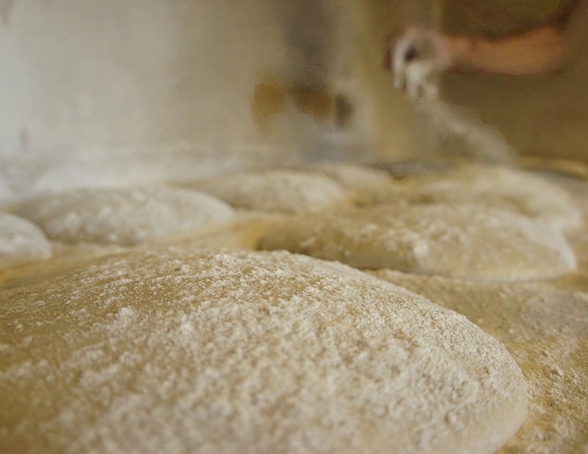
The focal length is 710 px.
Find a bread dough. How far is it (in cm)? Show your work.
Position in the image: (430, 240)
Edges: (271, 231), (572, 252)
Span in pixels = sqrt((572 - 271)**2 + (252 - 231)**2) = 302 px
Real span ~ 24.0 cm
Depth = focal length * real span / span in pixels = 710 * 24.0 / 302 = 56.4 cm
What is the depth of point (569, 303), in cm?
51.2
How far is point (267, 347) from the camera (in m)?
0.411
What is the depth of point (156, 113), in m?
0.794
